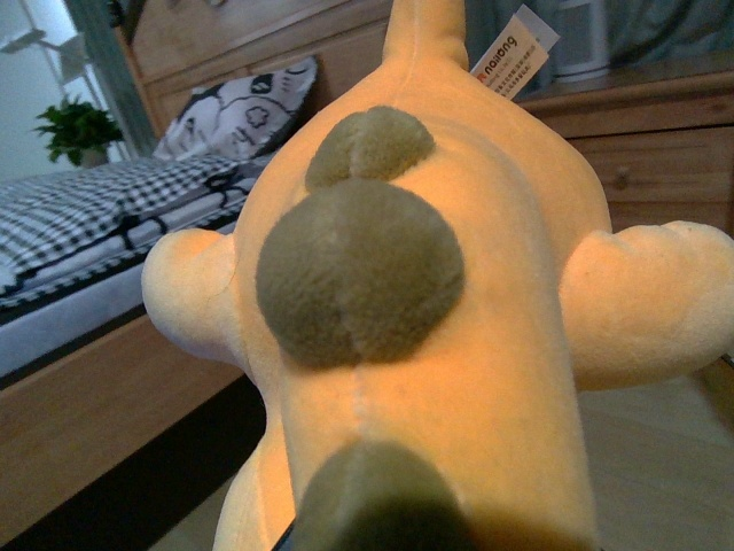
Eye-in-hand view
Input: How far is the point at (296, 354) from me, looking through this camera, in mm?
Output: 66 millimeters
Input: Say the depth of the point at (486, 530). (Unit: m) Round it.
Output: 0.06 meters
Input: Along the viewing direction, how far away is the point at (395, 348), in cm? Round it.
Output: 6 centimeters
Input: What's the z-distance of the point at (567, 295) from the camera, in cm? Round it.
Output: 12 centimeters
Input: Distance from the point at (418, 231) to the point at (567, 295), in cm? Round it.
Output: 7 centimeters
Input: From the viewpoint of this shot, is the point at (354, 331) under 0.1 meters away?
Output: yes
